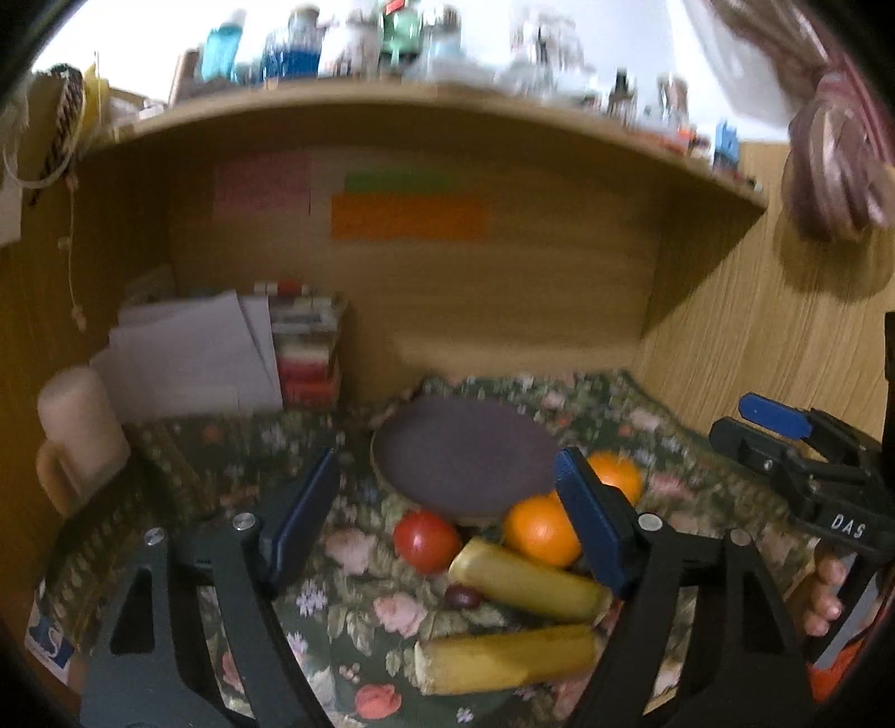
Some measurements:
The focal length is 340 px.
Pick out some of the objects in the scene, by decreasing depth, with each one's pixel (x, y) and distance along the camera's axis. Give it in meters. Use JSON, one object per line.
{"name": "orange sticky note", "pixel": [363, 217], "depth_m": 0.409}
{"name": "green sticky note", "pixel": [404, 181], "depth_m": 0.398}
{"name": "pink sticky note", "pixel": [261, 183], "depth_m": 0.359}
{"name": "book stack", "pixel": [305, 329], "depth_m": 0.348}
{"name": "dark gray round plate", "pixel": [462, 461], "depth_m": 0.343}
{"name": "white paper sheet", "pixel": [255, 309], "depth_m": 0.321}
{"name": "white paper sheet", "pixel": [203, 357], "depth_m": 0.299}
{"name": "orange fruit", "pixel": [615, 470], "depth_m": 0.267}
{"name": "red tomato", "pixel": [429, 543], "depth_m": 0.214}
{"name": "orange fruit", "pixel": [539, 528], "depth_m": 0.209}
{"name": "yellow-green cylindrical vegetable piece", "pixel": [503, 575], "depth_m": 0.195}
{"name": "dark purple grape", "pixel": [458, 596], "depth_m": 0.194}

